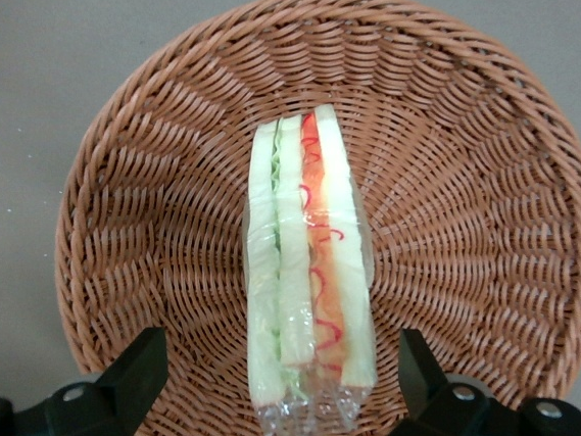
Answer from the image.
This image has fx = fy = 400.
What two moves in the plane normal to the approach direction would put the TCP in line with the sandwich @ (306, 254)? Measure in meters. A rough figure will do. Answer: Right by 0.01m / up by 0.03m.
